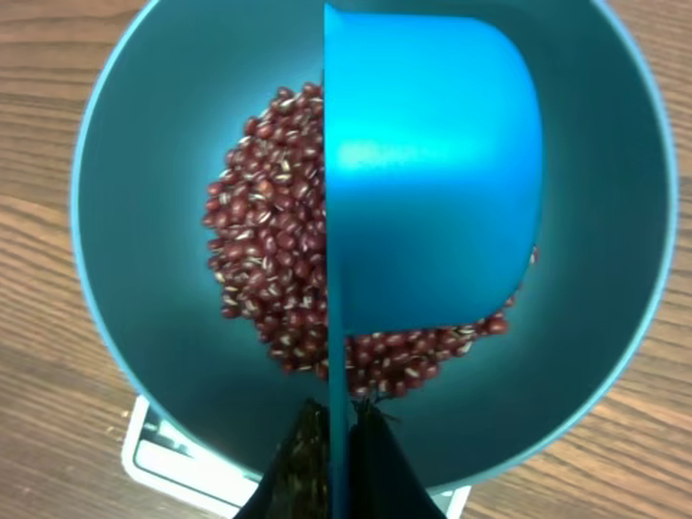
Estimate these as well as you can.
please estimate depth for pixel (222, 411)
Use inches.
approx. 5.6 in
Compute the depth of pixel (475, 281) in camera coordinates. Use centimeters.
approx. 10.0 cm
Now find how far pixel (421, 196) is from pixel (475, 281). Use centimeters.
approx. 2.3 cm
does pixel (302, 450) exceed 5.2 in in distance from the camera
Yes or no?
no
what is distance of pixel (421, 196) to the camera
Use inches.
approx. 3.6 in
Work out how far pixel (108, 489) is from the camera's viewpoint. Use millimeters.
approx. 231 mm
